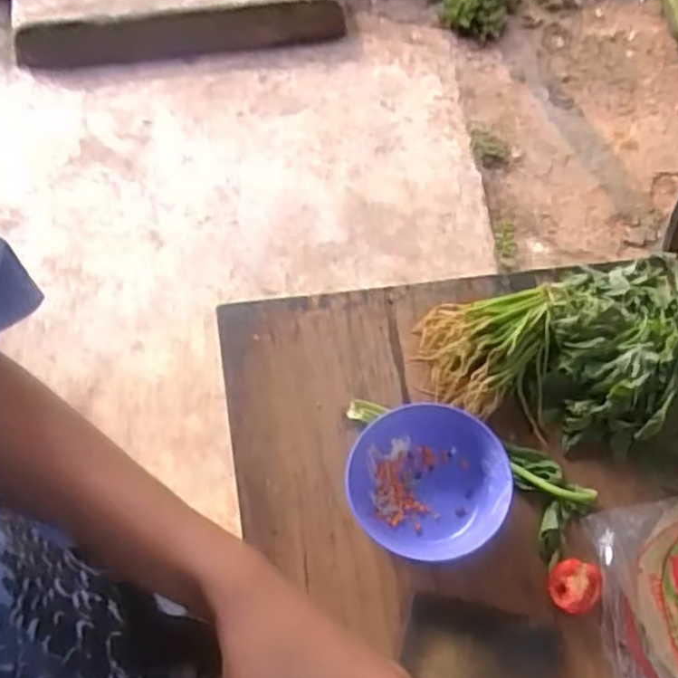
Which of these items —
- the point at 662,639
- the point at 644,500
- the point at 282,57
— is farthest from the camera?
the point at 282,57

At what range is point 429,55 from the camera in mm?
2263

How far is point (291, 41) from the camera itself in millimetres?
2304

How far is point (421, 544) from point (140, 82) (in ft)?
6.140

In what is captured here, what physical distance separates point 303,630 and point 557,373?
47.7 cm

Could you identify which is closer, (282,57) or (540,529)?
(540,529)

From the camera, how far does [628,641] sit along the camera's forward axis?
0.583m

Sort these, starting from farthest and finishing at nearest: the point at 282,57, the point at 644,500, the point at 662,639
the point at 282,57 → the point at 644,500 → the point at 662,639

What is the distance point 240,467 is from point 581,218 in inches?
63.21

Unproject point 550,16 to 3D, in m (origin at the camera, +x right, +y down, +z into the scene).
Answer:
(0.678, -0.968, 2.383)

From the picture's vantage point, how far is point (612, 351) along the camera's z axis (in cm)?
67.1

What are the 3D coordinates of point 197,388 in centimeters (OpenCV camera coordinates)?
(-31.1, 12.9, 167.2)

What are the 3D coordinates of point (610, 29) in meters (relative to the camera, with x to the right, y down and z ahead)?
(0.903, -0.976, 2.464)

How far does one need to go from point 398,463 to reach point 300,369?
5.40 inches

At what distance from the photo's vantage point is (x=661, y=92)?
2.312 metres

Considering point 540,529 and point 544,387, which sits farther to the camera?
point 544,387

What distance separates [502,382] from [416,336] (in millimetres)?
112

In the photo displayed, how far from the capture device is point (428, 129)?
6.862ft

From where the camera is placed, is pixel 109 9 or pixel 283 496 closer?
pixel 283 496

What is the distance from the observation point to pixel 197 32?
2.383 metres

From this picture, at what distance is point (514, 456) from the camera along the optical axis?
68.0 centimetres

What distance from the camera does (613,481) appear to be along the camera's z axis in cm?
66.2

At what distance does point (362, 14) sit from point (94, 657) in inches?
88.83
